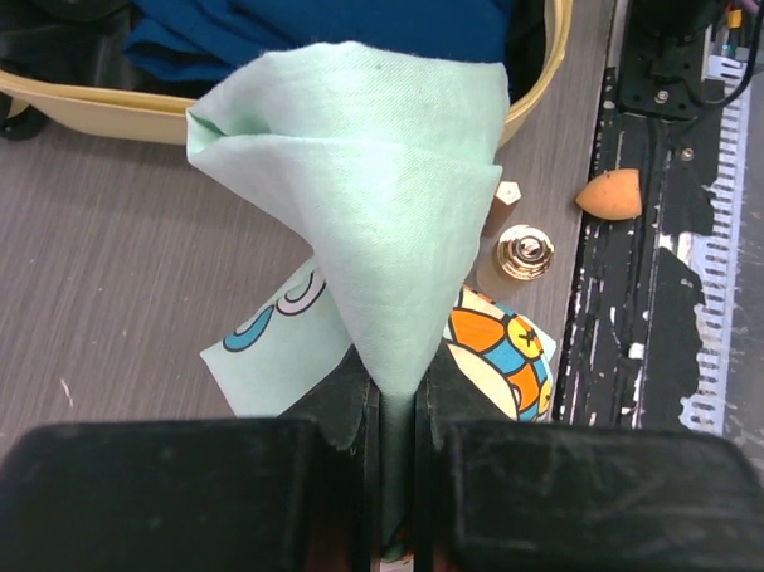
the depth move for the cloth seen at (365, 146) to reach the blue garment seen at (205, 27), relative to the camera, is farther
The blue garment seen at (205, 27) is, relative to the gripper in this image, on the left.
If the blue garment seen at (205, 27) were picked up and set down at the cloth seen at (365, 146), it would have traveled across the image to the right.
In image terms, the vertical direction the blue garment seen at (205, 27) must move to reach the cloth seen at (365, 146) is down.
